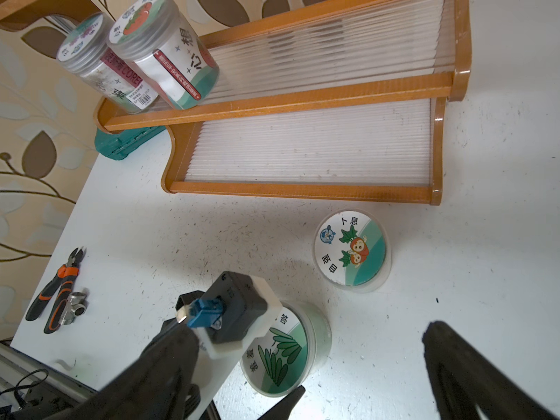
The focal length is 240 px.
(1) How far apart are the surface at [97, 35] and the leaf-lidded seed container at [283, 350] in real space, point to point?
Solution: 40.2 centimeters
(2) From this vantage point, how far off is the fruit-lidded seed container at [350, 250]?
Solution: 24.2 centimeters
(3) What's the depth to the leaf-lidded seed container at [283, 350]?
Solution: 24.3 centimeters
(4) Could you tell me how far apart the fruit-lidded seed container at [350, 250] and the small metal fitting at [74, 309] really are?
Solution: 56.3 centimeters
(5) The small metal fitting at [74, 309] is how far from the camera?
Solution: 51.1 centimeters
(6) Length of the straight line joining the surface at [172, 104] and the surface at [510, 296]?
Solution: 45.8 centimeters
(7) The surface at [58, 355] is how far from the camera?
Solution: 51.3 centimeters
